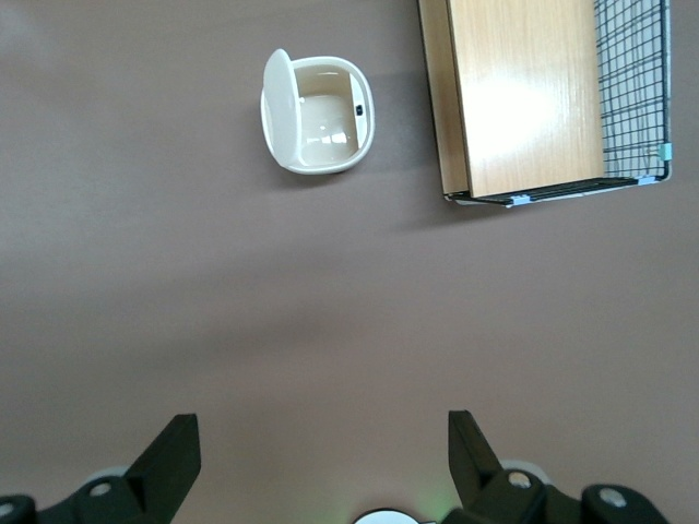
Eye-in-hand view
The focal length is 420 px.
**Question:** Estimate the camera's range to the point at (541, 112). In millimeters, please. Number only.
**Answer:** 469

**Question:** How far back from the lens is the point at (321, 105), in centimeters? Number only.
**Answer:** 61.2

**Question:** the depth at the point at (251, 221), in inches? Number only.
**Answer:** 25.5

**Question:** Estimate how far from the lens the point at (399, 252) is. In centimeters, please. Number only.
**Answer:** 65.9

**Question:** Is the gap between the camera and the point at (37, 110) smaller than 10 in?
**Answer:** No

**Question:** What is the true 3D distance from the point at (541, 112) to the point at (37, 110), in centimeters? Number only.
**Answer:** 69.7

